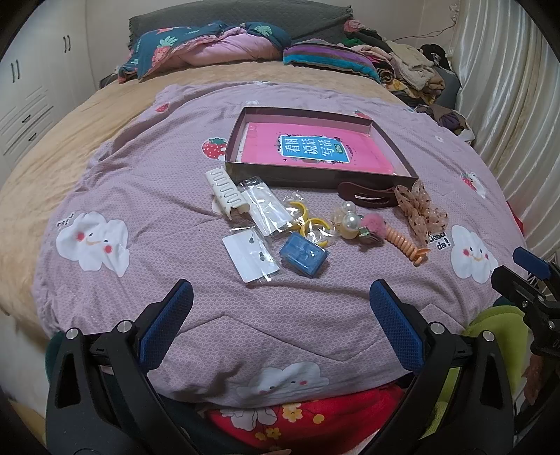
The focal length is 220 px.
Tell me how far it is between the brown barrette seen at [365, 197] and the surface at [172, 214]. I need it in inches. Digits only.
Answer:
10.4
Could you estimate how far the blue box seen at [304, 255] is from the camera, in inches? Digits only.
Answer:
8.4
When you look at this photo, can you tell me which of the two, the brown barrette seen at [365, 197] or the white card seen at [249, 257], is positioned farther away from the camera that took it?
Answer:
brown barrette
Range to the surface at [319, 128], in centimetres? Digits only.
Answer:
44.2
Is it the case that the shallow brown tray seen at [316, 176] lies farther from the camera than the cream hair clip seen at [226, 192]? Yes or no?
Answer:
yes
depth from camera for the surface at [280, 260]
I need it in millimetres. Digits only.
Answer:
232
